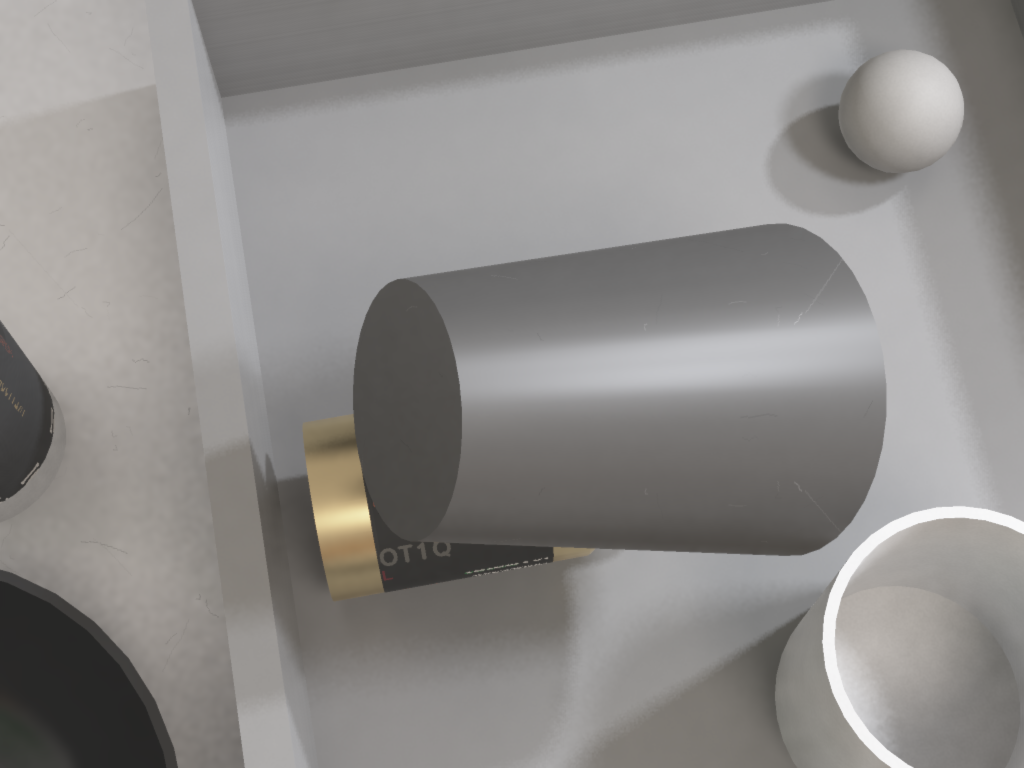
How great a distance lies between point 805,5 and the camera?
0.59 meters

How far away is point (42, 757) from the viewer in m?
0.49

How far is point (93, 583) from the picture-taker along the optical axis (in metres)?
0.52

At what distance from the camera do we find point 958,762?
0.49 m

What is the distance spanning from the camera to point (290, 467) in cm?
52.5

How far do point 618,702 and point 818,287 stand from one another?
15.4 cm

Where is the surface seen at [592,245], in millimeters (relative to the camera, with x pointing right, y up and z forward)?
(26, 45, 553)

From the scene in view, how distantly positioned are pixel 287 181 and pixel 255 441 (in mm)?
122

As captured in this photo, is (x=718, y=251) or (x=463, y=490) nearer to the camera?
(x=463, y=490)

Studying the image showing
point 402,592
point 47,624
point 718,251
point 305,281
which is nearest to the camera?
point 718,251

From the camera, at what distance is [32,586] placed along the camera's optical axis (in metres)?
0.47

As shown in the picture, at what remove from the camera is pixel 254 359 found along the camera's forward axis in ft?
1.70

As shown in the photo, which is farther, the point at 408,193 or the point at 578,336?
the point at 408,193

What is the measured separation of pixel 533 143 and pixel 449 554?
0.16 metres

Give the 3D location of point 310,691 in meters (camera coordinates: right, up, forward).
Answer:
(-0.060, -0.092, 0.501)

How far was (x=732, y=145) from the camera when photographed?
56.6cm

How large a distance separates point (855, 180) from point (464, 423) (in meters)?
0.24
